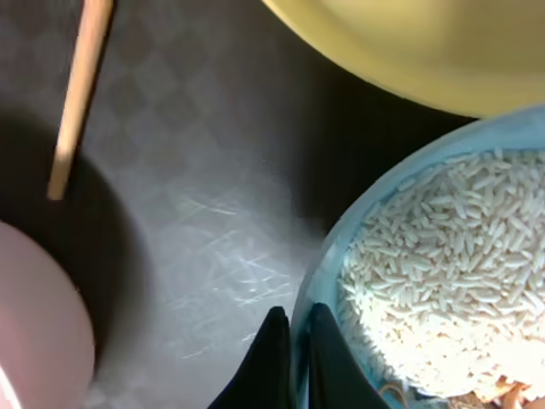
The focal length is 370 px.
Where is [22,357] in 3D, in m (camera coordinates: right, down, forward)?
(-0.068, 0.041, 0.103)

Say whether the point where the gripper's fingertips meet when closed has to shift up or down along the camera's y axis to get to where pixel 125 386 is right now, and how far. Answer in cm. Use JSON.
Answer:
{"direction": "down", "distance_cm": 3.9}

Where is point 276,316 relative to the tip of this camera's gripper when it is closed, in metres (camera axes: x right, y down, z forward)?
(-0.004, -0.007, -0.006)

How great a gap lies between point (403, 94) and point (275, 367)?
0.074 metres

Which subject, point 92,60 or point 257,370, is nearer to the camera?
point 257,370

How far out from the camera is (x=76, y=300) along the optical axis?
0.136m

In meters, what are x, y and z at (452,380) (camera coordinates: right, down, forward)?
(0.054, 0.052, 0.106)

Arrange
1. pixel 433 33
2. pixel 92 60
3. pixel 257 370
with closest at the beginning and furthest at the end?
pixel 257 370
pixel 433 33
pixel 92 60

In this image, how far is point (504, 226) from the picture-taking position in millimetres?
98

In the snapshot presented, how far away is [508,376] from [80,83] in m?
0.160

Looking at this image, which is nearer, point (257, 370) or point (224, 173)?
point (257, 370)

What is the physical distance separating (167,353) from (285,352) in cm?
8.8

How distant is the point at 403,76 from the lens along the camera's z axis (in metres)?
0.099

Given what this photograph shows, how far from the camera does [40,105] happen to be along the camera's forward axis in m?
0.126

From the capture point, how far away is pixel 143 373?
14.9cm

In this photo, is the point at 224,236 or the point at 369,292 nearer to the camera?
the point at 369,292

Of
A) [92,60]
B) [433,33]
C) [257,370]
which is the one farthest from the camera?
[92,60]

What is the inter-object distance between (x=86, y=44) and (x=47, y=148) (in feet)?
0.126

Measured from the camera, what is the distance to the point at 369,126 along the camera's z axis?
11.0 cm

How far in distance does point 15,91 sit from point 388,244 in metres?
0.131

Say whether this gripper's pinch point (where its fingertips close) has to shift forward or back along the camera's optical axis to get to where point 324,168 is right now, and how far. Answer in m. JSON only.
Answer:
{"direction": "forward", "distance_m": 0.020}

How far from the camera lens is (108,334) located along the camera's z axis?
0.480ft

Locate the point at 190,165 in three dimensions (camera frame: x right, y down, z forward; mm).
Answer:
(-27, -13, 122)

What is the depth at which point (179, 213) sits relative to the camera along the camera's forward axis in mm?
128

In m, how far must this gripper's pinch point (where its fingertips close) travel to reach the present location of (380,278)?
0.031

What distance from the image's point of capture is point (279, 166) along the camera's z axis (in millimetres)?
117

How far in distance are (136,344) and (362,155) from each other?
11.1 centimetres
